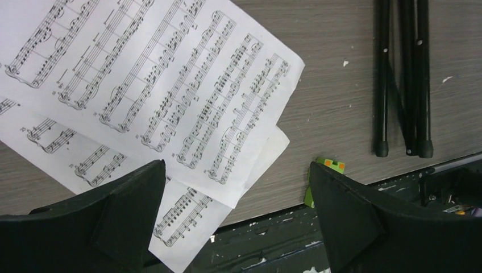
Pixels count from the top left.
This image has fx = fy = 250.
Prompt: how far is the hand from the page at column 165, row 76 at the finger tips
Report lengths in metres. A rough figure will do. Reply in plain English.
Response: My estimate: 0.17 m.

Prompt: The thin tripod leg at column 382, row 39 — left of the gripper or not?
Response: No

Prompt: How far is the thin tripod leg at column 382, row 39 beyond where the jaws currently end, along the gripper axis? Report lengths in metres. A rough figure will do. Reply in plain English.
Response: Roughly 0.26 m.

